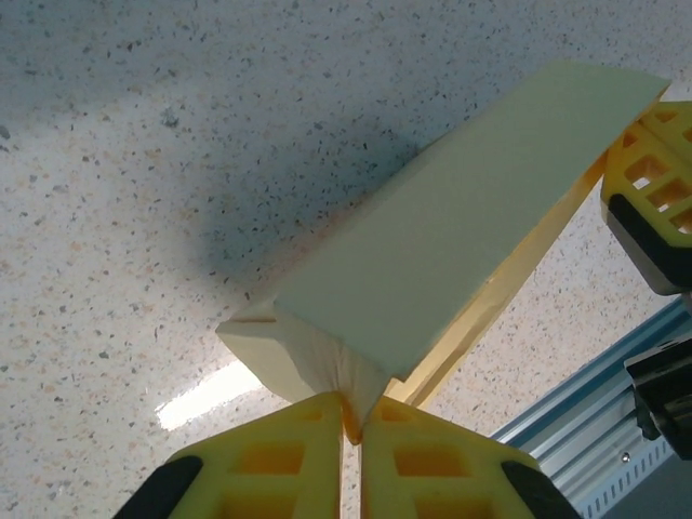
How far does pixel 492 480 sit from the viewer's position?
5.7 centimetres

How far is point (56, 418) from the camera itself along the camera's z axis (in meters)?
0.20

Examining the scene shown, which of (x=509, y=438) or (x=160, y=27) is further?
(x=509, y=438)

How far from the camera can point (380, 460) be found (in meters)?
0.06

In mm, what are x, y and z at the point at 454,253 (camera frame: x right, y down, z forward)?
(24, -1, 93)

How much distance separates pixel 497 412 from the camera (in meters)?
0.32

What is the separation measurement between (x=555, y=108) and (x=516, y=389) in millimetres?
250

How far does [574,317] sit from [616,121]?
0.25 meters

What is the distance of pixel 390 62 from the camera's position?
0.758 ft

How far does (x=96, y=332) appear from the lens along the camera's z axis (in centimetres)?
19.8

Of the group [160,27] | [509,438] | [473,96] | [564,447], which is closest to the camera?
[160,27]

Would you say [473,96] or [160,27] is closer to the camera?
[160,27]

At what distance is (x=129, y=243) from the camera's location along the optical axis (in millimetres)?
196

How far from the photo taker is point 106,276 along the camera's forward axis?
0.20 metres

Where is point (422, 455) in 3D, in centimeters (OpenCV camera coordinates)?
(1.3, 3.3, 7.0)

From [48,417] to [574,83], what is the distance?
263 millimetres

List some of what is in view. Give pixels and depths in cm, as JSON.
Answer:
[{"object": "box", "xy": [433, 248], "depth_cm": 9.4}]

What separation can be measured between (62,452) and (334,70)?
0.23m
